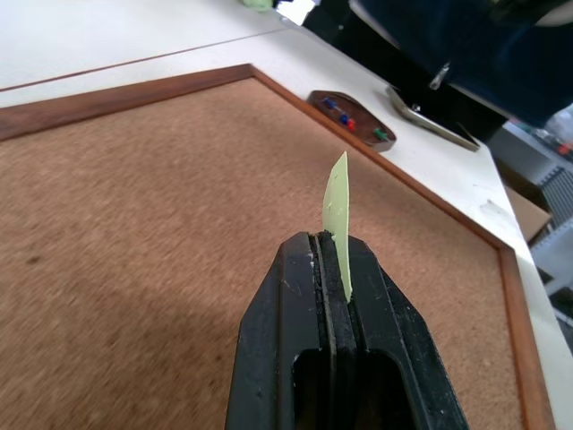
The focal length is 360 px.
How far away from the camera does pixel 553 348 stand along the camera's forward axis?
23.3 centimetres

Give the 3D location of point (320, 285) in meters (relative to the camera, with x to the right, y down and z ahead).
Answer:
(0.007, 0.013, 0.069)

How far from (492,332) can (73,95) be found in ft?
0.887

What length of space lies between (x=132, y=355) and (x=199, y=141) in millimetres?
134

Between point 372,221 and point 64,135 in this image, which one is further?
point 372,221

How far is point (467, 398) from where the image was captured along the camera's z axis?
0.159 metres

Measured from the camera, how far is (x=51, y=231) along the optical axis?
126 mm

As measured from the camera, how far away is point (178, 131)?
0.207m

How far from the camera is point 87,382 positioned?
98 mm

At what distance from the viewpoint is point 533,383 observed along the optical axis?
0.185m

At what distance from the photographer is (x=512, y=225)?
399 mm

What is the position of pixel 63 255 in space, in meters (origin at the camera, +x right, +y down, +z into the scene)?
(-0.078, 0.014, 0.121)

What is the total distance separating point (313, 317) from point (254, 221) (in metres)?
0.121

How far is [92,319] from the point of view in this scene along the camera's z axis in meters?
0.110

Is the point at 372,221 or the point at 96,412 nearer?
the point at 96,412

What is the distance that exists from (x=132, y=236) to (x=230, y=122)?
12.9cm

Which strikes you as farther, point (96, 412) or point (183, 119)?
point (183, 119)

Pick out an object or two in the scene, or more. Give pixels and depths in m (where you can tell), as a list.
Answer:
- tray (352, 114): 0.388 m
- note (338, 210)
